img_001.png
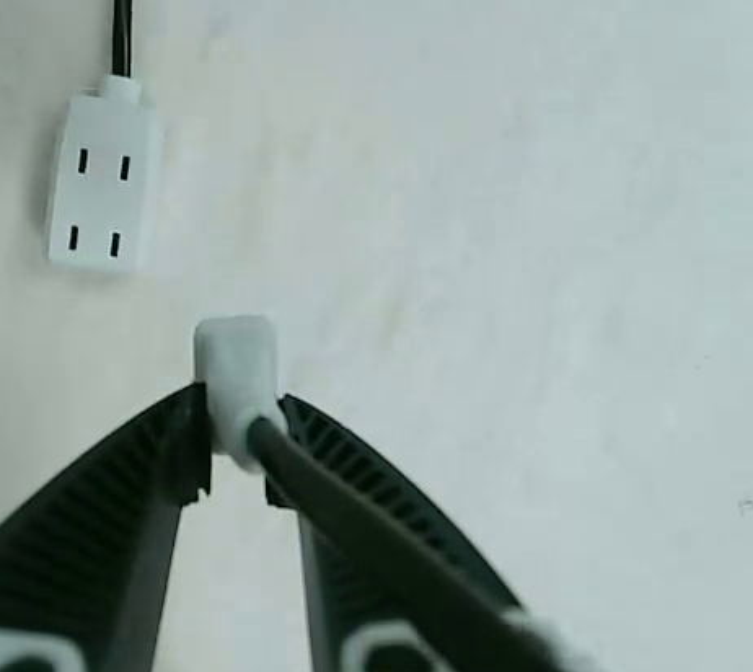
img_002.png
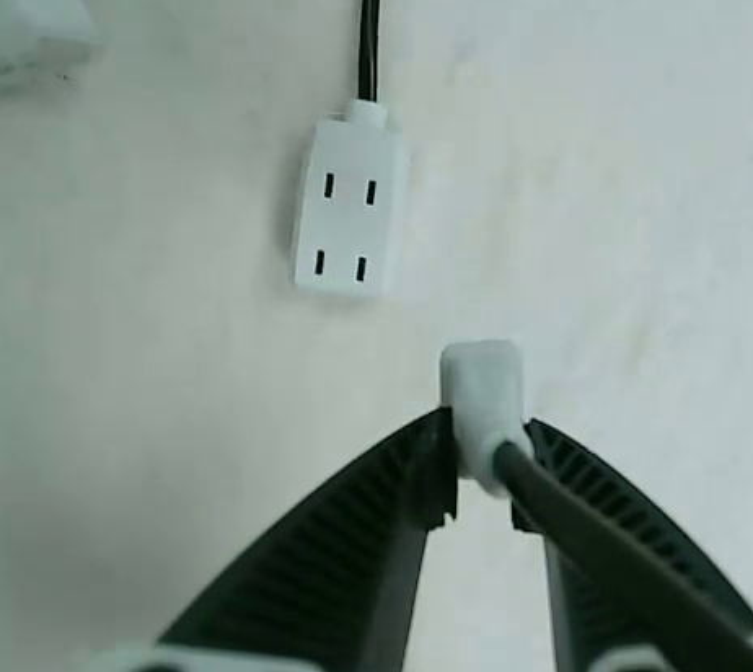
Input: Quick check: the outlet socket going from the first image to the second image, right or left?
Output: Right
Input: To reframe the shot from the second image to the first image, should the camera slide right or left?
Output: Right
